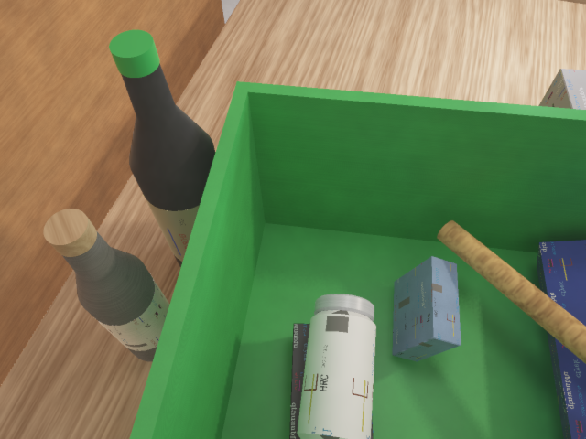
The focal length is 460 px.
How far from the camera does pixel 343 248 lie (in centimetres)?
56.6

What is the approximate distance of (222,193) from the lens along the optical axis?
0.353 meters

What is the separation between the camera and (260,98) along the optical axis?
40.9cm

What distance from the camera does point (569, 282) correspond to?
1.547ft

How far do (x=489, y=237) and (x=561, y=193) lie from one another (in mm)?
103

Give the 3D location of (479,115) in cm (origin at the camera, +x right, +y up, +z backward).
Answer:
(15.8, 8.8, -39.0)

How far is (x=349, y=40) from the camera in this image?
2.575 feet

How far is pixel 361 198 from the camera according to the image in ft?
1.684

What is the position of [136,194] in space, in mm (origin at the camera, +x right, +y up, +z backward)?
(-210, 34, -620)

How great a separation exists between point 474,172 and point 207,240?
0.905 ft

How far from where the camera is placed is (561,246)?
0.494 meters

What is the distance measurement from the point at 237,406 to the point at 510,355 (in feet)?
0.961

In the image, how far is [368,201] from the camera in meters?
0.517

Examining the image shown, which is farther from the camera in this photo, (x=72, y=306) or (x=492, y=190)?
(x=72, y=306)

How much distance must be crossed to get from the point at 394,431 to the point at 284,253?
22.8cm

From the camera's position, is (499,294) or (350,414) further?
(499,294)
